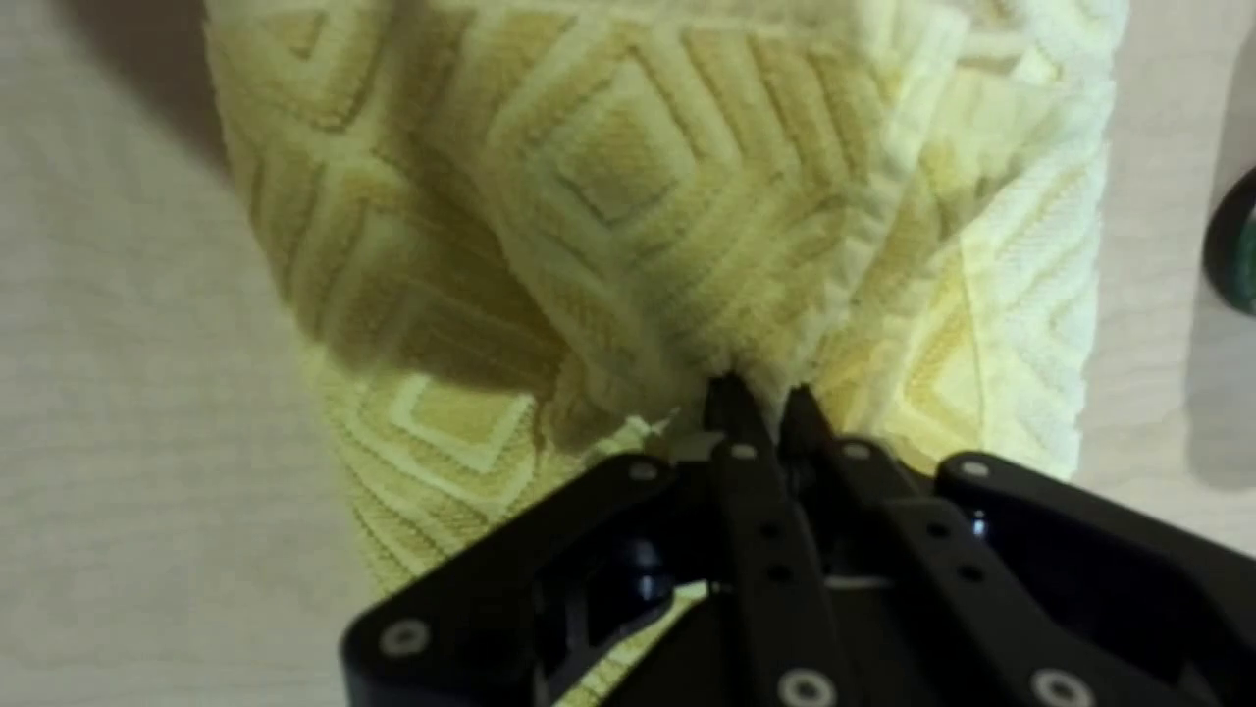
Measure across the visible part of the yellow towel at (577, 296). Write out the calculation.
Physical size ≈ 18.3 cm
Opposite edges: (281, 296), (1097, 296)
Size in pixels = 1097 - 281 = 816 px
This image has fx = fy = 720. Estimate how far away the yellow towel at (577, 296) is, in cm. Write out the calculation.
Depth = focal length · physical size / size in pixels = 720 · 18.3 / 816 = 16.1 cm
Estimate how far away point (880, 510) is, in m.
0.103
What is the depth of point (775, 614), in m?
0.080
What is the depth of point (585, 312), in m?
0.155
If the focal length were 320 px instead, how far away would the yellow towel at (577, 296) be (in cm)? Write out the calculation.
Depth = focal length · physical size / size in pixels = 320 · 18.3 / 816 = 7.2 cm
